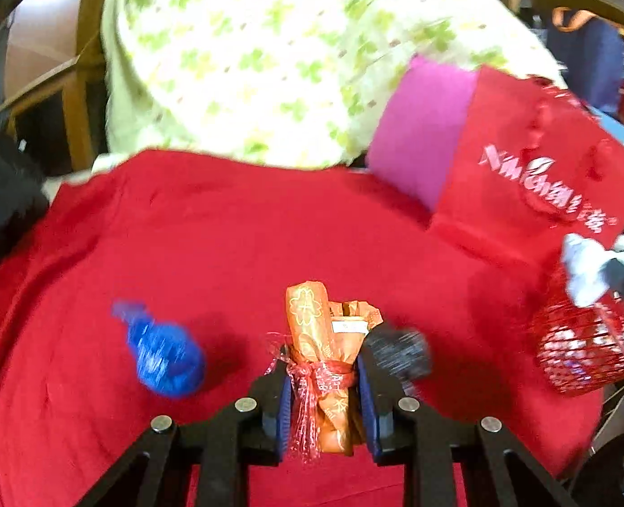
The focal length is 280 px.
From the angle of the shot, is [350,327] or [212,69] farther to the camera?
[212,69]

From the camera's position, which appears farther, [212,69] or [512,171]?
[212,69]

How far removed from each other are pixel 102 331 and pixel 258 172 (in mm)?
504

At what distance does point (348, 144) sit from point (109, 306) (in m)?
0.83

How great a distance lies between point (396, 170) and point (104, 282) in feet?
2.18

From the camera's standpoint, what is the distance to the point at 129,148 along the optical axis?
79.8 centimetres

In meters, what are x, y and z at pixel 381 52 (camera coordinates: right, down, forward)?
(0.201, -0.622, 0.664)

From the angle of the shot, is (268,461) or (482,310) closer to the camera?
(268,461)

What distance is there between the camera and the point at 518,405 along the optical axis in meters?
0.22

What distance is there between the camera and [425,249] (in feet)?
1.46

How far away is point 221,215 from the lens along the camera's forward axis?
496mm

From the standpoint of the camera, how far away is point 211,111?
0.73m

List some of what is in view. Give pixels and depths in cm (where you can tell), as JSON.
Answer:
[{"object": "blue plastic bag ball", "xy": [165, 359]}, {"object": "red blanket", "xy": [232, 242], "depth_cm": 43.1}, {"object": "black bag ball", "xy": [397, 353], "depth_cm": 24.3}, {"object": "basket", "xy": [589, 356]}, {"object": "green-patterned quilt", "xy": [277, 63], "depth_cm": 78.6}, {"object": "pink cushion", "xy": [418, 125], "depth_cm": 55.9}]

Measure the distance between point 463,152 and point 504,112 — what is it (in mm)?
109

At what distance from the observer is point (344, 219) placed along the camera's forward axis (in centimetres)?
50.5

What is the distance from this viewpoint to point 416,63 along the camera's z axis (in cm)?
60.4

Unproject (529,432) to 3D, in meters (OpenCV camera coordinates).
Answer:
(0.251, 0.198, 0.191)

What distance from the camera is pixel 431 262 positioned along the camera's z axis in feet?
1.38
